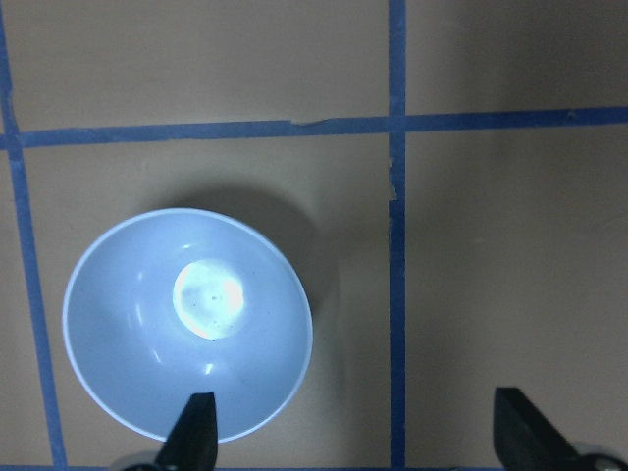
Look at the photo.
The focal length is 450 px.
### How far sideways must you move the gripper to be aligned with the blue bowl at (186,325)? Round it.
Close to 4 inches left.

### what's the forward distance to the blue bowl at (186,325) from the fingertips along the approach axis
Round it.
Around 5 inches to go.

